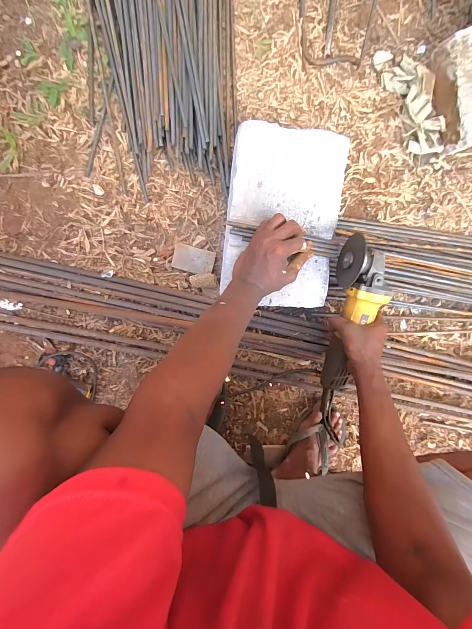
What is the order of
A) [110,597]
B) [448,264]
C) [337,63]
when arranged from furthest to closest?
[448,264], [337,63], [110,597]

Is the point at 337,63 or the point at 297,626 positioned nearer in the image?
the point at 297,626

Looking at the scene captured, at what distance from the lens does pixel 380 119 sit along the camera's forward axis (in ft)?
2.082

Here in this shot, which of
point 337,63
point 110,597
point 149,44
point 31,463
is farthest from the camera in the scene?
point 337,63

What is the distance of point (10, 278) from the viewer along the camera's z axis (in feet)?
1.897

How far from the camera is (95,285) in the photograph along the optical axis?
1.913 feet

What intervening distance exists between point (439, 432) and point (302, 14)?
0.978m

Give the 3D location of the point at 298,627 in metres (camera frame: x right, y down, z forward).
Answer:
(0.044, 0.223, 0.212)

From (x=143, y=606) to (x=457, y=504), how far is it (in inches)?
16.16

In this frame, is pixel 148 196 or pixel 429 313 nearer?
pixel 148 196

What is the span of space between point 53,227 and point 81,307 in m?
0.163

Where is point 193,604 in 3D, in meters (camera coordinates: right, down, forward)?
(-0.031, 0.210, 0.215)

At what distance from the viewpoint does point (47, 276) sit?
57.4 cm

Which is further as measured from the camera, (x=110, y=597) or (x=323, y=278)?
(x=323, y=278)

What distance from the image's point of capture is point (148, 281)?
0.604 m

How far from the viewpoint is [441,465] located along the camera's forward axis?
0.405m

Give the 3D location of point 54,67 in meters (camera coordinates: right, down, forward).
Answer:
(-0.335, -0.455, 0.547)

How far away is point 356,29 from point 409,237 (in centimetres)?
43.4

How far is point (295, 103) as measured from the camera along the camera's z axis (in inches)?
23.96

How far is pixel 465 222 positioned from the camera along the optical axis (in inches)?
27.16

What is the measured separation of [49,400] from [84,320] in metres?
0.398

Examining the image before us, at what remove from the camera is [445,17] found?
0.625 metres

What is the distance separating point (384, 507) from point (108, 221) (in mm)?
646
